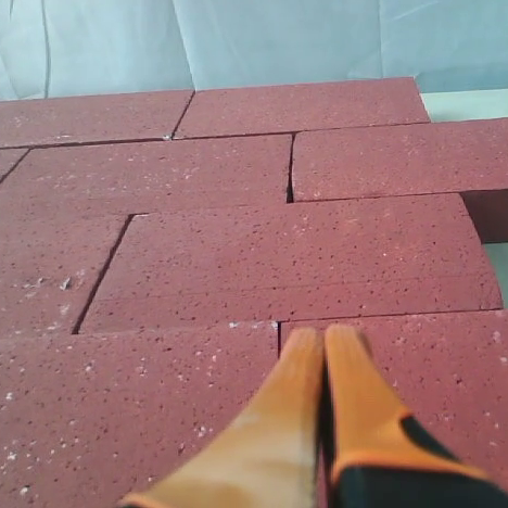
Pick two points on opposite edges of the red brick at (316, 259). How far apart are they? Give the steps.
True size ≈ 23.4 cm
Edge pixels: (108, 272), (484, 250)
Size in pixels = √((484 − 108)² + (272 − 250)²) = 377 px
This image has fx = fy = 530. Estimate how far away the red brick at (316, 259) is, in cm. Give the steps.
Distance = focal length × true size ÷ size in pixels = 530 × 23.4 ÷ 377 = 32.9 cm
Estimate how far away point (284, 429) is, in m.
0.076
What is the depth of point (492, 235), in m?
0.417
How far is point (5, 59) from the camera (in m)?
0.682
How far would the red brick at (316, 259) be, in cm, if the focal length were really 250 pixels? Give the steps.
Distance = focal length × true size ÷ size in pixels = 250 × 23.4 ÷ 377 = 15.5 cm
